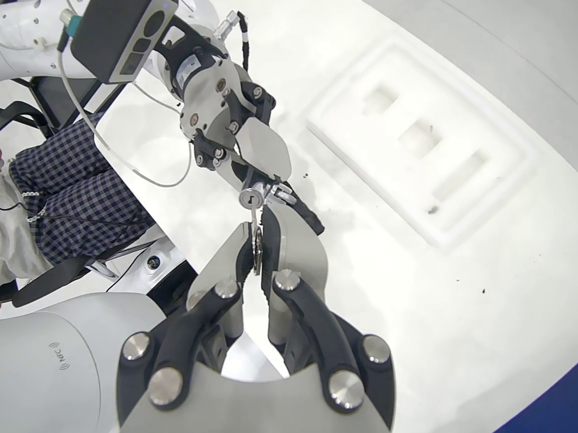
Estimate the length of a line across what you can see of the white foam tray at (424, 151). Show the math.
Physical span ≈ 31.4 cm
Edges: (351, 67), (495, 204)
Apparent span = √((495 − 351)² + (204 − 67)²) = 199 px
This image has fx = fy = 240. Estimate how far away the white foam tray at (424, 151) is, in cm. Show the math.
Depth = focal length × physical span / apparent span = 240 × 31.4 / 199 = 37.9 cm
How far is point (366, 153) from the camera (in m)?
0.386
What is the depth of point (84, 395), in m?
0.287
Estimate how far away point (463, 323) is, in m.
0.369
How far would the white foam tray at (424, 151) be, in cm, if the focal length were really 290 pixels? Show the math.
Depth = focal length × physical span / apparent span = 290 × 31.4 / 199 = 45.8 cm
